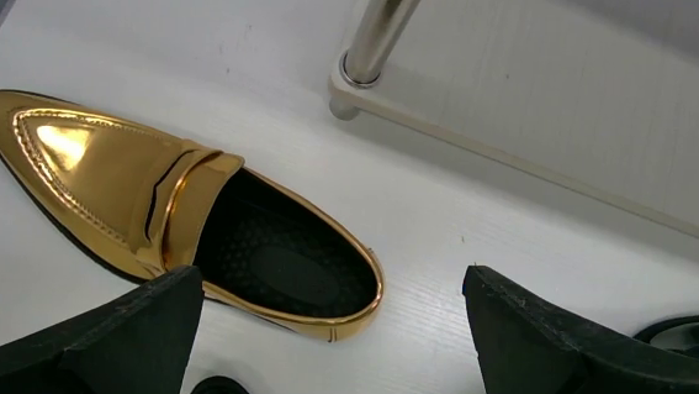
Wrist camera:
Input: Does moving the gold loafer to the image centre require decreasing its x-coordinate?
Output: No.
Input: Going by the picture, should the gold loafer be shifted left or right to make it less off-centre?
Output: Right.
